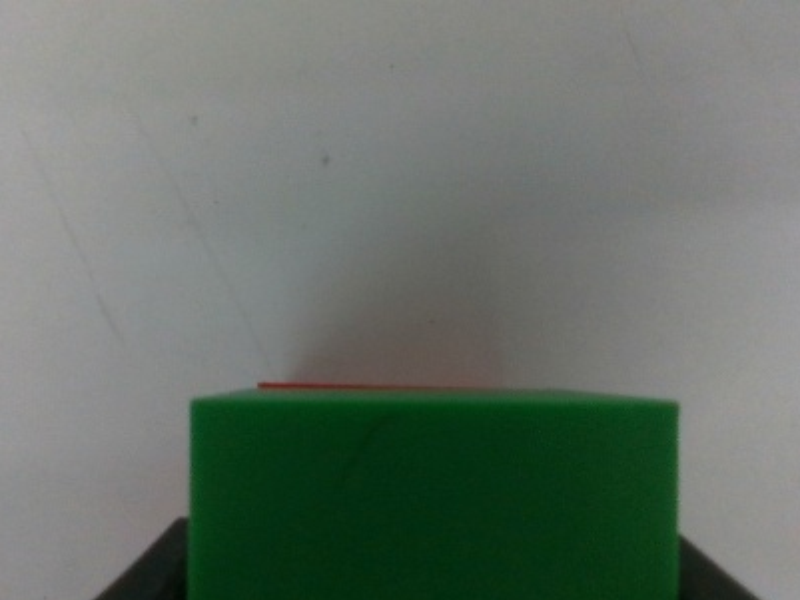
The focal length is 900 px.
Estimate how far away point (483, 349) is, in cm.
19.5
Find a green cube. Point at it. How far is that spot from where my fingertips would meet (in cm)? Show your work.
Where the fingertips would meet: pixel (413, 597), depth: about 11.9 cm
Green cube: pixel (431, 575), depth: about 9.8 cm
Forward = object depth - fingertip depth = 9.8 - 11.9 = -2.1 cm
Right of the fingertips: about 0.1 cm
Down from the fingertips: about -0.8 cm
Straight-line distance = sqrt(forward^2 + right^2 + down^2) = sqrt((-2.1)^2 + 0.1^2 + (-0.8)^2) = 2.2 cm
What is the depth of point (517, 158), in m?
0.198
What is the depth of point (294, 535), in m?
0.098
